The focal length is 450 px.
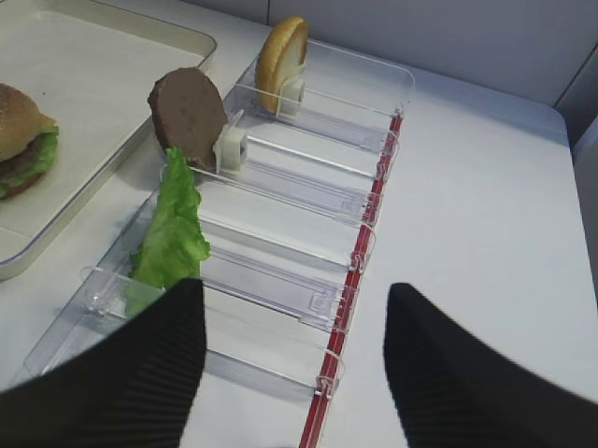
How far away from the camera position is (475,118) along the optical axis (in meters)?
0.55

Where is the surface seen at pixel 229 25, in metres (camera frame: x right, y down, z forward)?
(-0.097, -0.248, 0.616)

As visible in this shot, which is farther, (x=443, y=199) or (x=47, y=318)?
(x=443, y=199)

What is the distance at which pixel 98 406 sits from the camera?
0.06 m

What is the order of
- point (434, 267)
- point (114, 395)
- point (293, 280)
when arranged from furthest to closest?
point (434, 267) → point (293, 280) → point (114, 395)

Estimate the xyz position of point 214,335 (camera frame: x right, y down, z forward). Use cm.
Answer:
(-6.1, 8.8, 32.1)

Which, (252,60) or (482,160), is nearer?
(482,160)

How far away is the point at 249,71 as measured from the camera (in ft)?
1.68

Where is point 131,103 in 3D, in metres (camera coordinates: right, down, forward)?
(-0.176, -0.110, 0.473)

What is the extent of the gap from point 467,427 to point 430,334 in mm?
22

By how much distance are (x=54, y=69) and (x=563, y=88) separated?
59.5cm

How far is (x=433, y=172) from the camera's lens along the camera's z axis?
1.551ft

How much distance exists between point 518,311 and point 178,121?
31.5 cm

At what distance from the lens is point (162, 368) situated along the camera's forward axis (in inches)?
3.45

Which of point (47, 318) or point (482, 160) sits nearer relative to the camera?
point (47, 318)

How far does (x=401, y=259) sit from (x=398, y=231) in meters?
0.03

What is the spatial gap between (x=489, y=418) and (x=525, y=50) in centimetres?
59.3

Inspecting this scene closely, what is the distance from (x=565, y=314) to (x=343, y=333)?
19.1 cm

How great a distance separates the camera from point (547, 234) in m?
0.43

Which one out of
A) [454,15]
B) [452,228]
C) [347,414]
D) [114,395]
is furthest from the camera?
[454,15]

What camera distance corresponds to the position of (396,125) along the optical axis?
518 millimetres

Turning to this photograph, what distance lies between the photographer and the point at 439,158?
0.49 metres

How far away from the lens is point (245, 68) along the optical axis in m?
0.55
